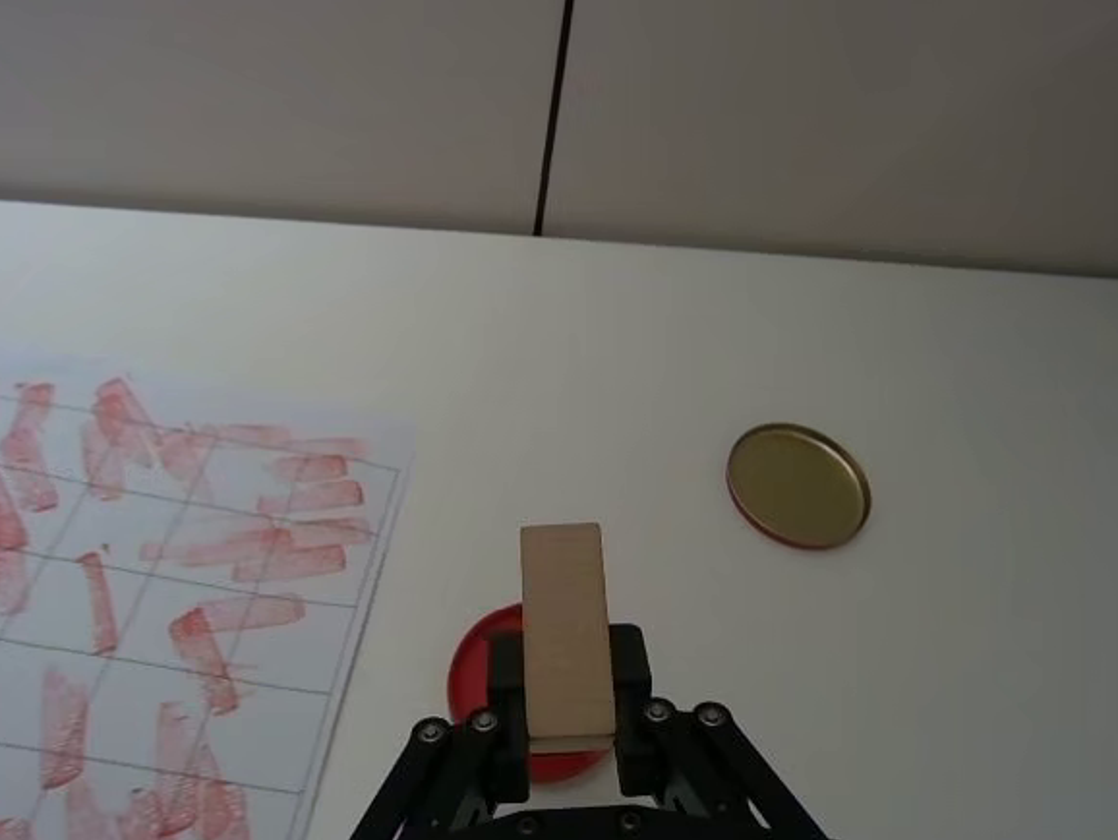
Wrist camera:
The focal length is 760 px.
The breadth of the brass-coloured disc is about 2.7 in.
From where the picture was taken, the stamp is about 6.4 in away.
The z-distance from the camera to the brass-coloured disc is 13.6 in.
